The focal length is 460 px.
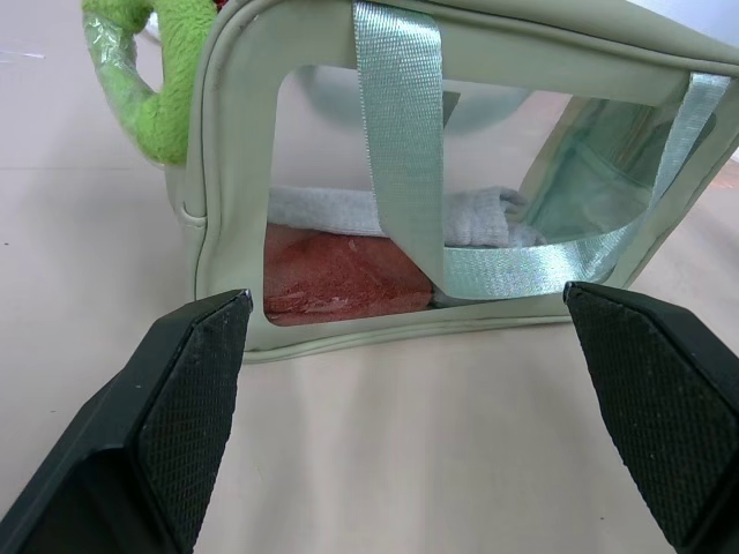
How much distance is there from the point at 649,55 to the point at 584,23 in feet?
0.120

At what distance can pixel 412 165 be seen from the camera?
0.153 m

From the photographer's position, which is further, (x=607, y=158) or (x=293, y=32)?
(x=607, y=158)

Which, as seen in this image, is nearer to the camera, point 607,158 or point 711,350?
point 711,350

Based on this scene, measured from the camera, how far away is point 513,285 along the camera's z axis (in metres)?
0.216

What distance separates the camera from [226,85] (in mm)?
126

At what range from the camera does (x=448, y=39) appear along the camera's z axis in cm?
13.6

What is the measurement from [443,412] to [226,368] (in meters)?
0.141

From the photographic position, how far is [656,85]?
0.176m

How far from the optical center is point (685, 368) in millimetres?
65

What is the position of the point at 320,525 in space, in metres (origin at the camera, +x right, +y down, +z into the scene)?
(-0.017, 0.086, 0.153)

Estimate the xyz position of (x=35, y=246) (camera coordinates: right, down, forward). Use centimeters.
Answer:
(-16.0, -1.4, 21.2)

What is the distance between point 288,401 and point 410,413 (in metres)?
0.054

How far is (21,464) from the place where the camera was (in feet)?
0.465

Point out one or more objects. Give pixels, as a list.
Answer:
- green plush keychain [156,88]

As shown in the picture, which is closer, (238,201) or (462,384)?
(238,201)

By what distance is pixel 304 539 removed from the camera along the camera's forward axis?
5.85 inches

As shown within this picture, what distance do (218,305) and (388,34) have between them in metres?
0.092
